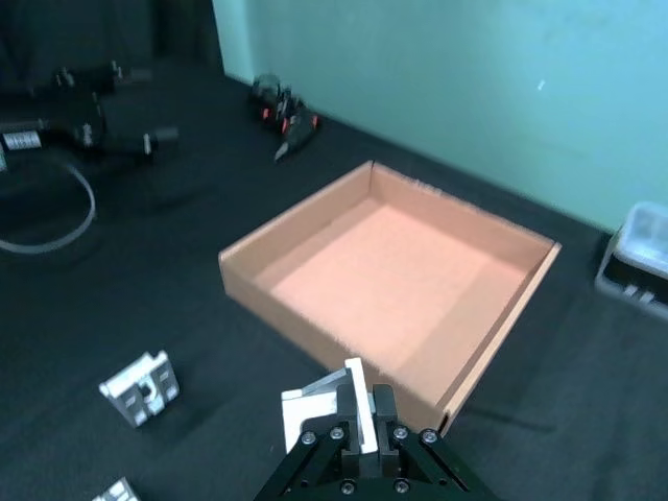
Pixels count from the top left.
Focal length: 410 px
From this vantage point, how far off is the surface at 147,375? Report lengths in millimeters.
~238 millimeters.
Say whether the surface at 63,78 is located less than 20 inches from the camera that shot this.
Yes.
